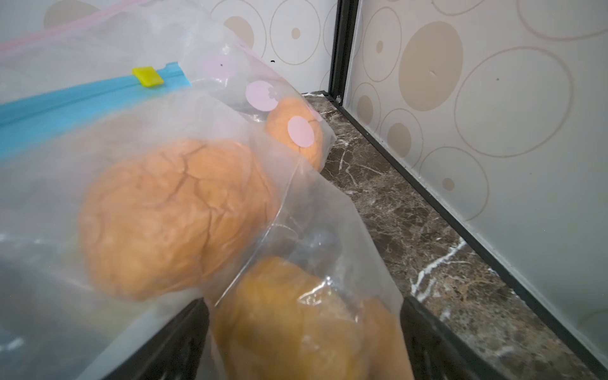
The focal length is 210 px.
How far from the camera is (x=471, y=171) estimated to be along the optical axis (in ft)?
0.91

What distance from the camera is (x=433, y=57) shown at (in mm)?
292

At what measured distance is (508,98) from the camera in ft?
0.74

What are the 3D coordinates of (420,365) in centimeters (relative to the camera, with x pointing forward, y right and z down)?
(8.1, 4.5, 6.3)

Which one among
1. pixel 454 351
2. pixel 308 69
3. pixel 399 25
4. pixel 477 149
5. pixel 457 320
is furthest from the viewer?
pixel 308 69

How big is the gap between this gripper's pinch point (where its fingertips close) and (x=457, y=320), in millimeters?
158

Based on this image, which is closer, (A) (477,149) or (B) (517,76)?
(B) (517,76)

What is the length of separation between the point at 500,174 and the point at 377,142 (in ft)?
0.68

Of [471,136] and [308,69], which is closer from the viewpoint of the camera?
[471,136]

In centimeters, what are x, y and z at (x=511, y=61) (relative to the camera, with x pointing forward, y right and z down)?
(21.7, 21.4, -12.2)

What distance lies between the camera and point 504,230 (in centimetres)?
25.4

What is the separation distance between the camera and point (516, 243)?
9.65 inches

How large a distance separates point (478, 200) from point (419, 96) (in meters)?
0.16

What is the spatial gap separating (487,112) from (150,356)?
13.46 inches

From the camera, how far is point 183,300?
130 millimetres

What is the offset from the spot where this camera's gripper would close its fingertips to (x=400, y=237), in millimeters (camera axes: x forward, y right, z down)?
(130, 103, -3)

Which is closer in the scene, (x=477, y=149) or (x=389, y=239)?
(x=389, y=239)

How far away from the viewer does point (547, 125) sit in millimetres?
202

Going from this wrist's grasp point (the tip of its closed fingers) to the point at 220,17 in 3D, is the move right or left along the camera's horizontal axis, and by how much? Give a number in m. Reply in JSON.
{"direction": "left", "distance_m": 0.143}

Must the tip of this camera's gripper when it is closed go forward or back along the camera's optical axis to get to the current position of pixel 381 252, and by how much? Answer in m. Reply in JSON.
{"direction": "forward", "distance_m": 0.117}

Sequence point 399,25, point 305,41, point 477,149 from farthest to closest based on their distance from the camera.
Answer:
point 305,41 > point 399,25 > point 477,149

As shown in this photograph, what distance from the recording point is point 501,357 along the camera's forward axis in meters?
0.16

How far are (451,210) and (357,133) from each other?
0.581ft

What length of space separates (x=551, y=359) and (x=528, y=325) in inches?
0.83

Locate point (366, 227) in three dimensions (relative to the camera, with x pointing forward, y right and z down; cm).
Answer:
(23.2, 7.0, 3.9)

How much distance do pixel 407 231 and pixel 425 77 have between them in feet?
0.72

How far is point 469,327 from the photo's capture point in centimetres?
17.1
